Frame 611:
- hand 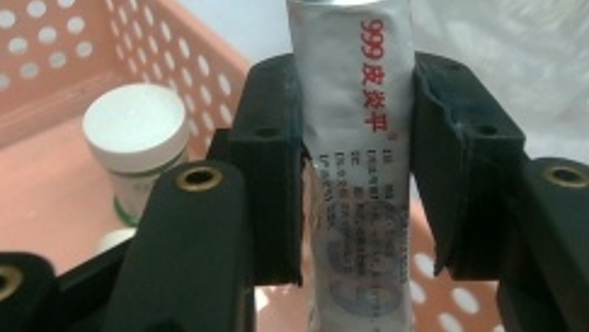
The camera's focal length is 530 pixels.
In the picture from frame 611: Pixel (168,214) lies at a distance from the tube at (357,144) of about 0.043 m.
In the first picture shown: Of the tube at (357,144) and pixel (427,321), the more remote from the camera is pixel (427,321).
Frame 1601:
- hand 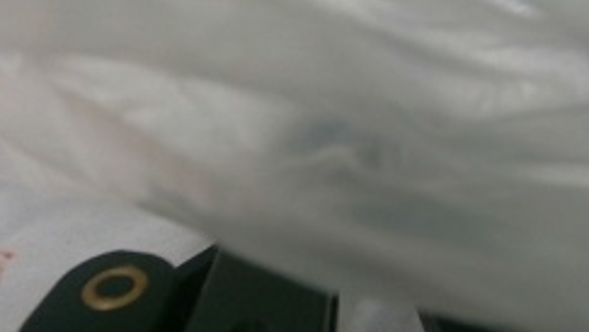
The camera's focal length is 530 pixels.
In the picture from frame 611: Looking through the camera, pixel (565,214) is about 0.067 m away.
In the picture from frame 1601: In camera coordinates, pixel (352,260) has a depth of 0.080 m.
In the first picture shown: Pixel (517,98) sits 0.302 m from the camera.
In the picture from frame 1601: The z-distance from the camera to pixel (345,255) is 0.081 m.
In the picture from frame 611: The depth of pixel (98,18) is 0.281 m.
